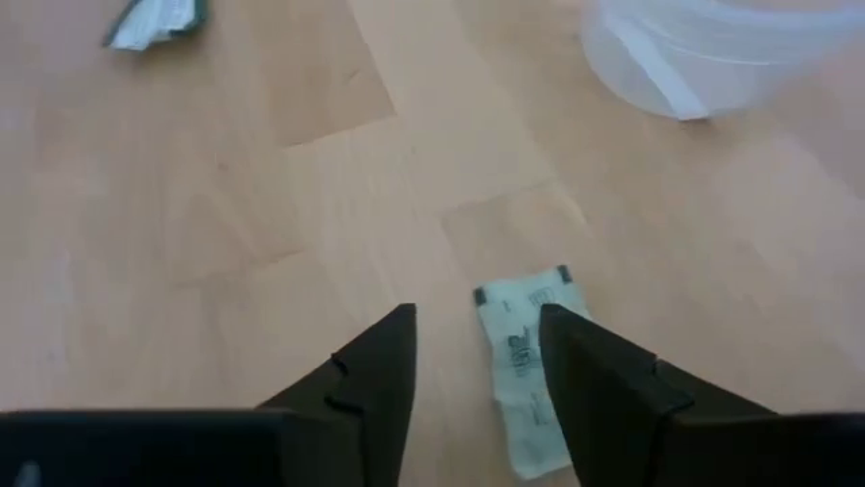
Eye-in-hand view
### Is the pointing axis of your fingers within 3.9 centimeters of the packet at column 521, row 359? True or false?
True.

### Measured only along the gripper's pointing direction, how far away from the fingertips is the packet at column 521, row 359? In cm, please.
1.3 centimeters.

